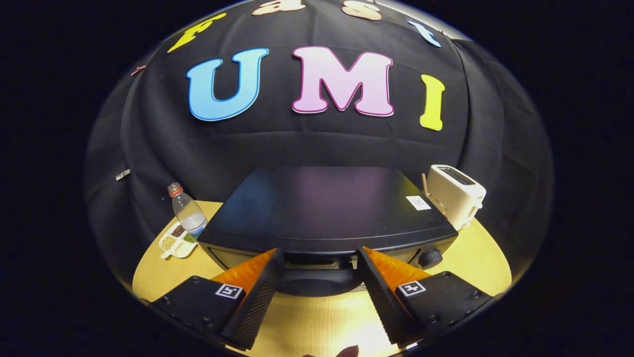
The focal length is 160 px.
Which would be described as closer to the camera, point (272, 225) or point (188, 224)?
point (272, 225)

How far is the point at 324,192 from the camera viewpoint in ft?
0.773

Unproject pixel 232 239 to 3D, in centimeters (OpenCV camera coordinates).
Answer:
(-9.4, 6.6, 14.4)

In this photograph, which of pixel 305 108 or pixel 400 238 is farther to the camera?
pixel 305 108

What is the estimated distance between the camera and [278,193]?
0.230 metres

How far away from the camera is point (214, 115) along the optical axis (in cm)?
41.9

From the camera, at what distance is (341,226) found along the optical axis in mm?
171

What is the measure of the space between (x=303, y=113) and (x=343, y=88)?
16.8cm

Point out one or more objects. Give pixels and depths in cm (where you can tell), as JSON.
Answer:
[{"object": "bench", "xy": [475, 267]}, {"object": "small divided tray", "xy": [177, 241]}, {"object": "toaster oven", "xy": [322, 208], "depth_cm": 20.0}, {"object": "clear bottle", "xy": [188, 210]}, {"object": "white slot toaster", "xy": [455, 196], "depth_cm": 32.9}, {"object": "round control knob", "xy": [430, 257], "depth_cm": 14.8}]

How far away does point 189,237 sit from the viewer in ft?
1.024

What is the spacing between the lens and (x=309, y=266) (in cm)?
14.9

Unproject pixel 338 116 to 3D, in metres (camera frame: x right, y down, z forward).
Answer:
(0.055, -0.260, 0.491)

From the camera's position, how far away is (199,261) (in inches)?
10.67

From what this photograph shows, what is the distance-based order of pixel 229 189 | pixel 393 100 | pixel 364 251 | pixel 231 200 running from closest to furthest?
pixel 364 251 → pixel 231 200 → pixel 393 100 → pixel 229 189

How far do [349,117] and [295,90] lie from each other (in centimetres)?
20.9

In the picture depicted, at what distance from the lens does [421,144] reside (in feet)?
1.897

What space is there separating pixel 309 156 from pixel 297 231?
1.379 ft

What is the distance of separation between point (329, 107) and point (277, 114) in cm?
16.9
